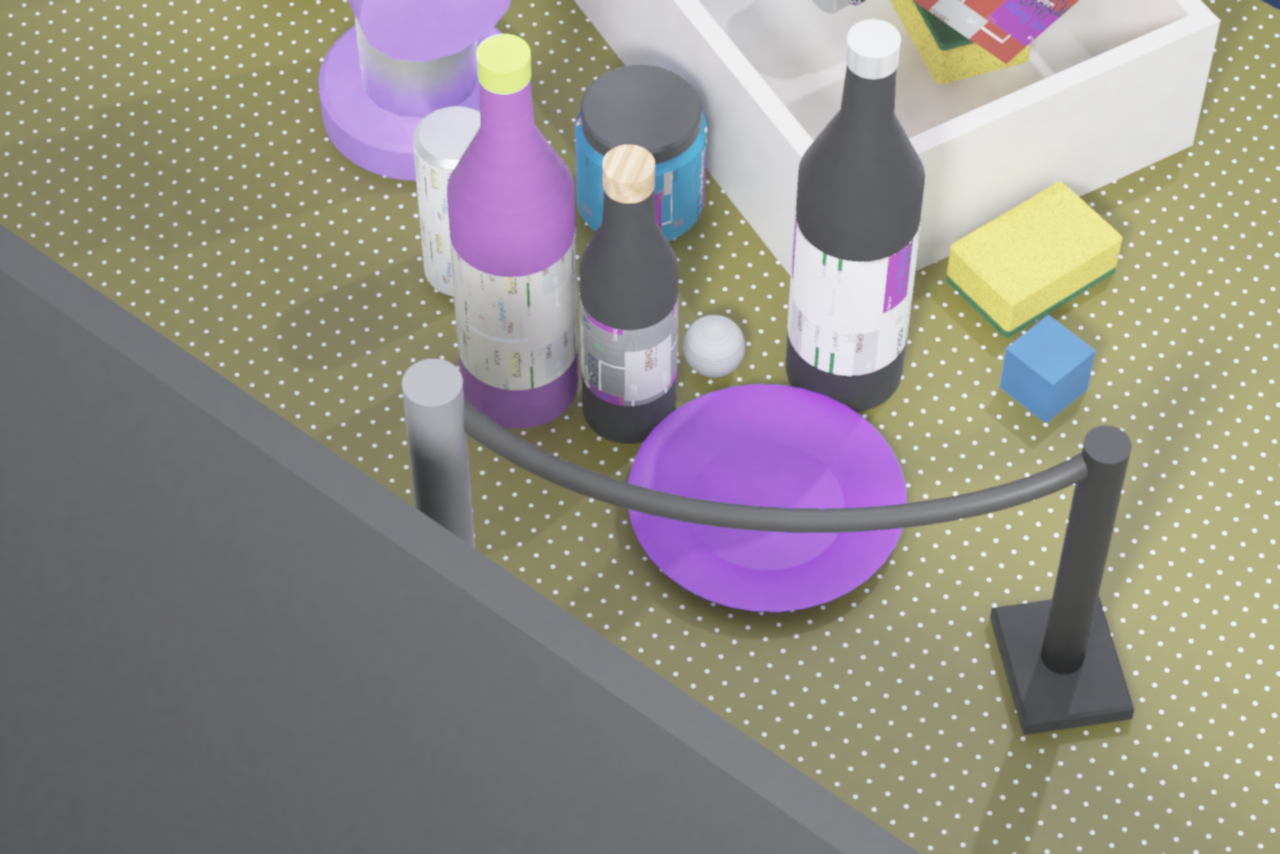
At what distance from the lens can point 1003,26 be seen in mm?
1994

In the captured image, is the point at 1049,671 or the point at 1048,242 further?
the point at 1048,242

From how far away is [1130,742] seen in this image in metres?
1.76

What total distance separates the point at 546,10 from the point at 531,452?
67.3cm

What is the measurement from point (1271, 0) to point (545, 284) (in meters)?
0.82

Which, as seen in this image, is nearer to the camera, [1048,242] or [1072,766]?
[1072,766]

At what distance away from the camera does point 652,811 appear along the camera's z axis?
4.413 ft

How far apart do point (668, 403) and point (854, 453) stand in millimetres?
121

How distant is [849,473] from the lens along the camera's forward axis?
1864 mm

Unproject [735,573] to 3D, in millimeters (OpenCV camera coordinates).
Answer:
(58, 89, 1818)

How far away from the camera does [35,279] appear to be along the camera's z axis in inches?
56.32

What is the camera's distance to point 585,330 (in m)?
1.82

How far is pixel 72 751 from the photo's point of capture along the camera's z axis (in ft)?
6.14

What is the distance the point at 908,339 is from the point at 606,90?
0.836 ft

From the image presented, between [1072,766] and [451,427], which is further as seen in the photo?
[1072,766]

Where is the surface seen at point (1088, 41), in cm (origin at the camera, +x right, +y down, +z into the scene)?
(31.3, -26.9, 208.2)

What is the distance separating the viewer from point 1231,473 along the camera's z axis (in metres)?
1.87
